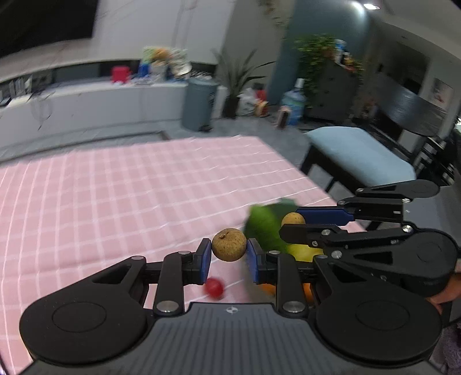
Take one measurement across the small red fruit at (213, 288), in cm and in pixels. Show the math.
True span ≈ 2.8 cm
Opposite edges: (203, 288), (224, 288)
Span in the image = 224 − 203 = 21 px
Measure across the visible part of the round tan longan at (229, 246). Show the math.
True span ≈ 2.5 cm
Opposite edges: (229, 228), (229, 262)
Span in the image = 262 − 228 = 34 px
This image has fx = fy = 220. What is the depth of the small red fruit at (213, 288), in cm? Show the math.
Distance = focal length × true span ÷ span in the image = 220 × 2.8 ÷ 21 = 29.3 cm
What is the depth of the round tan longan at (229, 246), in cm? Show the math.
Distance = focal length × true span ÷ span in the image = 220 × 2.5 ÷ 34 = 16.2 cm
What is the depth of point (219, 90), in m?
1.771
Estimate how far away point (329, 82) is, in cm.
240.0
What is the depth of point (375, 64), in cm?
306.4
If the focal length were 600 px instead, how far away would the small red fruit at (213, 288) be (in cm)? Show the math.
Distance = focal length × true span ÷ span in the image = 600 × 2.8 ÷ 21 = 80.0 cm
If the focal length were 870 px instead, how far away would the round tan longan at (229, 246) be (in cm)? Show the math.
Distance = focal length × true span ÷ span in the image = 870 × 2.5 ÷ 34 = 64.0 cm
